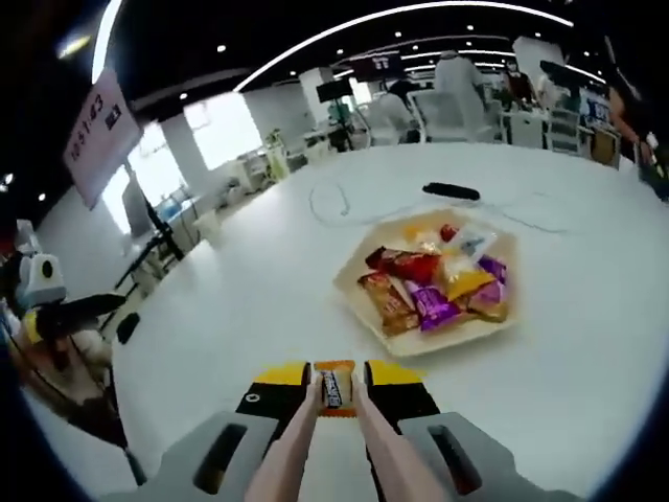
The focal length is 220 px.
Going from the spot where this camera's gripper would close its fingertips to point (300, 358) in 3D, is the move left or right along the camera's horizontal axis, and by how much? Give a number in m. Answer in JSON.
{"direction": "left", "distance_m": 0.050}

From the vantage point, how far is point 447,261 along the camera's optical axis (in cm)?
20.6

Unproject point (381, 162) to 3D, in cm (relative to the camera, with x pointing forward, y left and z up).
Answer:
(66.0, -13.8, 31.2)

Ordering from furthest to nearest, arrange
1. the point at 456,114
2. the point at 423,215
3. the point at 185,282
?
1. the point at 456,114
2. the point at 185,282
3. the point at 423,215

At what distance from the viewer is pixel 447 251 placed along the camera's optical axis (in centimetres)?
22.9

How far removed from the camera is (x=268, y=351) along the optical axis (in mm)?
227

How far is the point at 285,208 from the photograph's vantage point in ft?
1.869

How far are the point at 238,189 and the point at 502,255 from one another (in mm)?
4743

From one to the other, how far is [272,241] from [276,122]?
18.538ft

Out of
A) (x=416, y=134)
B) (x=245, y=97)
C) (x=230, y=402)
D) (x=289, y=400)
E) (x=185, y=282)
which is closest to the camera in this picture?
(x=289, y=400)

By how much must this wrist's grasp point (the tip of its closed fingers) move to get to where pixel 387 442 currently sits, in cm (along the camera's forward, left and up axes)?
(-8.3, -0.2, 0.4)

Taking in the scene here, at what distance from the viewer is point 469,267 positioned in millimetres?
189

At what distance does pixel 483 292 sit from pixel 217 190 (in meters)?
4.984

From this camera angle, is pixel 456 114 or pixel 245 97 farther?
pixel 245 97

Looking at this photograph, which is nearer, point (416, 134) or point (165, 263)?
point (416, 134)

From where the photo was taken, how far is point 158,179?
304.0 centimetres

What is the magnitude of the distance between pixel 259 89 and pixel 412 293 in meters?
6.176

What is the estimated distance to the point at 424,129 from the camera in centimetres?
141.0

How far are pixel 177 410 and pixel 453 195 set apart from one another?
54.3cm

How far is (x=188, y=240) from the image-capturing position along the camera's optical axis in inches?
71.57

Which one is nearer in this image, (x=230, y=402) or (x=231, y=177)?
(x=230, y=402)

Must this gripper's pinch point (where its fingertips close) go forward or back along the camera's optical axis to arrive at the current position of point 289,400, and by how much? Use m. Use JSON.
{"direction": "back", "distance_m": 0.062}

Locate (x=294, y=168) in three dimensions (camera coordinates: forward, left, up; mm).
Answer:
(3522, 755, 1545)

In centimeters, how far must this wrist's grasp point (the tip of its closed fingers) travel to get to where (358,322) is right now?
9.8

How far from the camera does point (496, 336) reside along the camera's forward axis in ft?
0.511

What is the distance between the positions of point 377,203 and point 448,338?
1.052 feet

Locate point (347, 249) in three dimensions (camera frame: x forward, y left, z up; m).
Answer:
(0.335, -0.014, 0.015)
